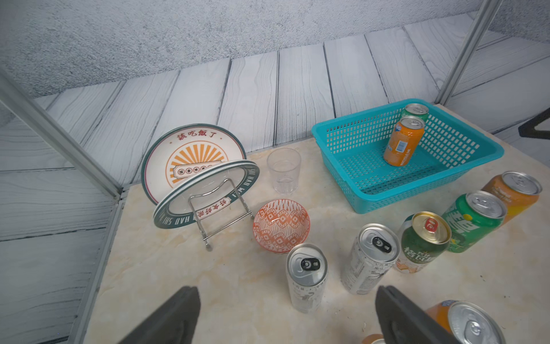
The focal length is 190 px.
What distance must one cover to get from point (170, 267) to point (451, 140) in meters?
0.706

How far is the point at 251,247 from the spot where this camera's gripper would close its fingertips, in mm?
334

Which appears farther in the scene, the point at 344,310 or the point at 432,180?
the point at 432,180

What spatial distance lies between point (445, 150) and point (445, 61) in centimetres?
35.8

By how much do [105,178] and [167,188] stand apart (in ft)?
0.979

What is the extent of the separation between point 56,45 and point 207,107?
272mm

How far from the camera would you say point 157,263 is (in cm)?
40.3

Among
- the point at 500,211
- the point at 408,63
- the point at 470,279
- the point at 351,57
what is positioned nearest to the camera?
the point at 500,211

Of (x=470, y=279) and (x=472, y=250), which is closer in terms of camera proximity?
(x=470, y=279)

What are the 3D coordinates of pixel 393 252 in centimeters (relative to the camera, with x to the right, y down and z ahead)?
(14.4, 8.5, 24.8)

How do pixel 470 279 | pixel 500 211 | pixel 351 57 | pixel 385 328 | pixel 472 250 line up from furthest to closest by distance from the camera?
pixel 351 57, pixel 472 250, pixel 470 279, pixel 500 211, pixel 385 328

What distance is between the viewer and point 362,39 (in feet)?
1.698

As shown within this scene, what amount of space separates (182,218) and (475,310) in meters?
0.459

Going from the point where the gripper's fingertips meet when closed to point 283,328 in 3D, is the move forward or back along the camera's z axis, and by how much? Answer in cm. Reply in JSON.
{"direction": "forward", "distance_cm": 22.5}

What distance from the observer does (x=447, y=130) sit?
1.581ft

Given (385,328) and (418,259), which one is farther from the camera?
(418,259)

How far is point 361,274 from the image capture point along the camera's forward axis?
278 millimetres

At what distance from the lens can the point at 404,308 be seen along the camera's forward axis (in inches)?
2.90

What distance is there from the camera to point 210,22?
407 mm

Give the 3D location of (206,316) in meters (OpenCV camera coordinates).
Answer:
(-0.133, 0.221, 0.337)

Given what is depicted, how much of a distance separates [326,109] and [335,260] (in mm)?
437

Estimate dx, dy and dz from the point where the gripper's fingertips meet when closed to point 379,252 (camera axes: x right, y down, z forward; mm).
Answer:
(126, 35, 154)

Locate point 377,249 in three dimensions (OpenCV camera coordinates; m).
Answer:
(0.124, 0.082, 0.251)

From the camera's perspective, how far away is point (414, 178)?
0.498 meters

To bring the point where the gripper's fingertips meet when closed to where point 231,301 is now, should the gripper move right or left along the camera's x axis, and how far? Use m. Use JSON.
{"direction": "left", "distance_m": 0.092}

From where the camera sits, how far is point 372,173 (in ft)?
1.699

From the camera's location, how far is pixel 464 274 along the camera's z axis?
0.353m
